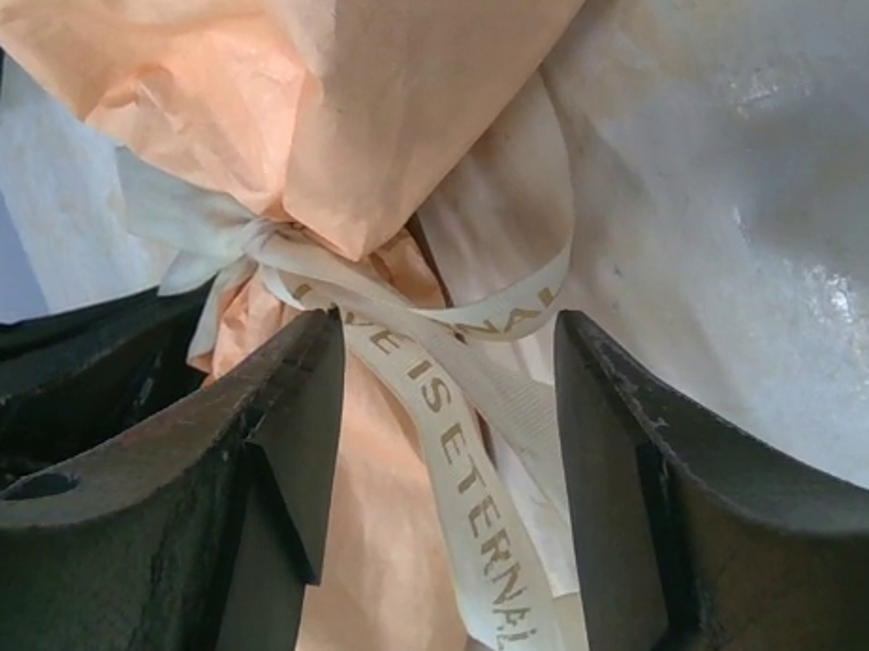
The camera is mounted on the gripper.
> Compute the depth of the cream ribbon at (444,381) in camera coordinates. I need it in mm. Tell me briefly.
The depth is 190 millimetres.
